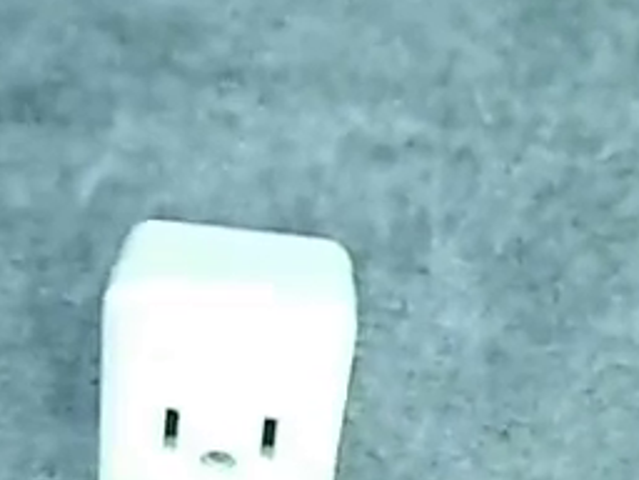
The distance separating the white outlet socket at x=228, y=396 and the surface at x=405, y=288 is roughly 30 millimeters.
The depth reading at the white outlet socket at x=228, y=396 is 133 millimeters.
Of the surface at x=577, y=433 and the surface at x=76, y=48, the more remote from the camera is the surface at x=577, y=433.
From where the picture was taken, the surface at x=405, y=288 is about 149 millimeters away.
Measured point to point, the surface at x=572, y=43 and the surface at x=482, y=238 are 27 millimeters apart.
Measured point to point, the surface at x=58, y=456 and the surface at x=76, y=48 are 60 millimeters apart.
